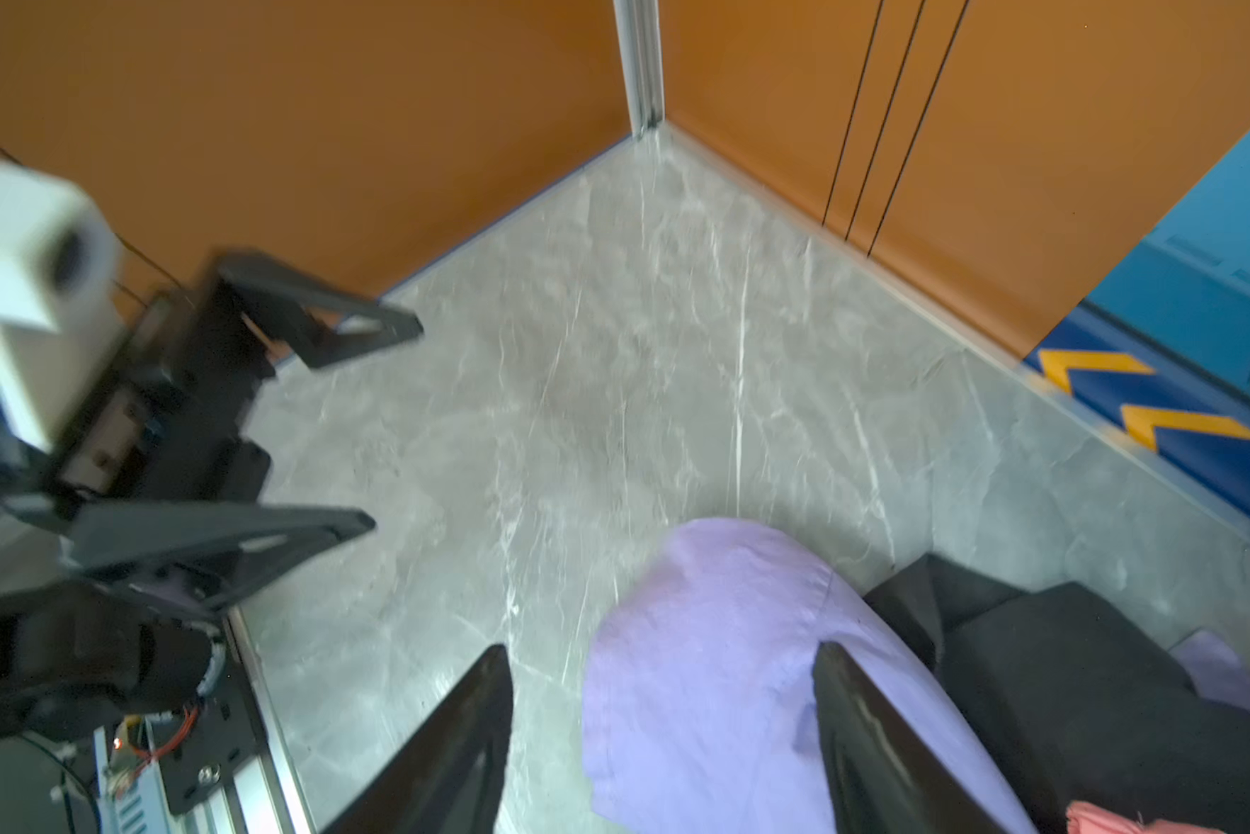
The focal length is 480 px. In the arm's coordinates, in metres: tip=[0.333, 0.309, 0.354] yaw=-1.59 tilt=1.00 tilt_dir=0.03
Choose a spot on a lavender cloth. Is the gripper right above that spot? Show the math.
Lavender cloth: pixel (710, 669)
Where the gripper would land: (695, 688)
Error right in the image ~ 0.013 m
Error up in the image ~ 0.009 m
Image right, in the arm's axes = (cos(yaw), sin(yaw)) = (cos(-1.59), sin(-1.59)) = (-0.019, -1.000)
Image up, in the arm's axes = (-sin(yaw), cos(yaw)) = (1.000, -0.019)
Move = error right * image right + error up * image up = 0.013 * (-0.019, -1.000) + 0.009 * (1.000, -0.019) = (0.009, -0.013) m
Goal = tip + move = (0.333, 0.309) + (0.009, -0.013) = (0.342, 0.296) m
Distance to move = sqrt(0.009**2 + (-0.013)**2) = 0.016 m
Lined up (within 0.02 m)? 0.016 < 0.02, so yes
